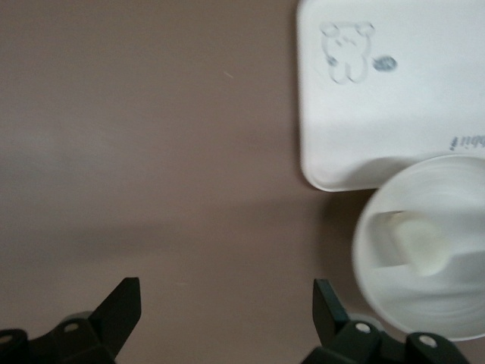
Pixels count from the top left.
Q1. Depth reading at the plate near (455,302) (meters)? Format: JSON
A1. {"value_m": 0.361}

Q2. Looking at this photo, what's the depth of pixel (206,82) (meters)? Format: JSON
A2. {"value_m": 0.312}

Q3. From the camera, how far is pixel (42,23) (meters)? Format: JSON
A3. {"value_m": 0.287}

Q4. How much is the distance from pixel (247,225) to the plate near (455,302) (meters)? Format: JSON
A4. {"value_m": 0.277}

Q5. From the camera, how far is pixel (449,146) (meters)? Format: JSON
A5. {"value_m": 0.349}

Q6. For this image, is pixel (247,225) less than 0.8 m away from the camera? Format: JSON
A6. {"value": true}

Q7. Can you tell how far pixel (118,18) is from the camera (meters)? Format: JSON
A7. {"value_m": 0.294}

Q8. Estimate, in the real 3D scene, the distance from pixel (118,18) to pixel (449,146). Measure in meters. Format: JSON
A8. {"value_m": 0.397}

